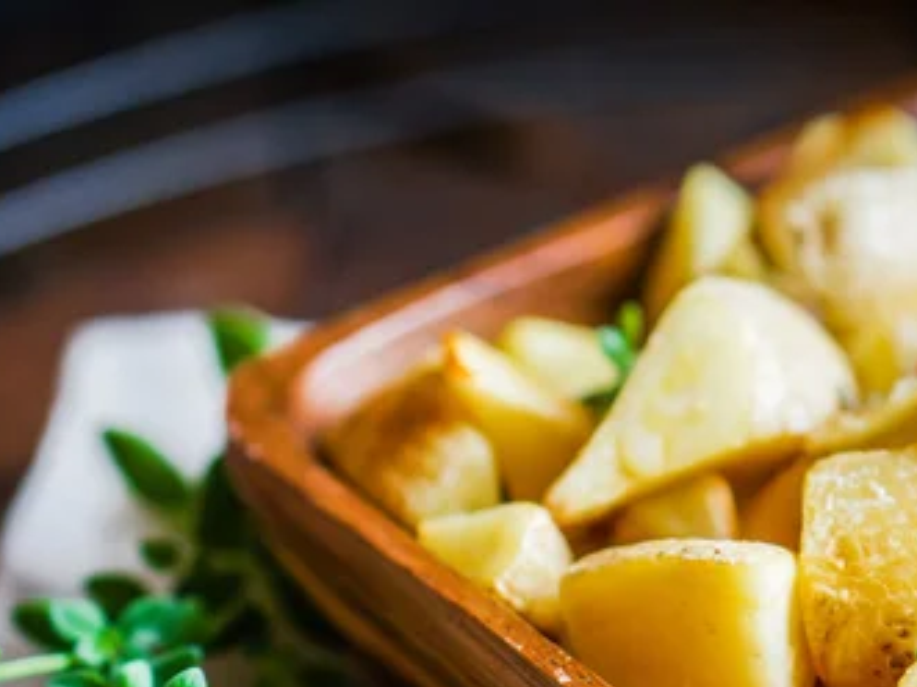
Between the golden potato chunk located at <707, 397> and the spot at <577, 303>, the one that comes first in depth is the golden potato chunk located at <707, 397>.
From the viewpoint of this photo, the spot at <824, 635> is 12 inches away.
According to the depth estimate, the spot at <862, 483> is 12 inches from the camera.
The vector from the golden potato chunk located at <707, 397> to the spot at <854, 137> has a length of 3 inches.
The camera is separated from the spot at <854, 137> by 16 inches.
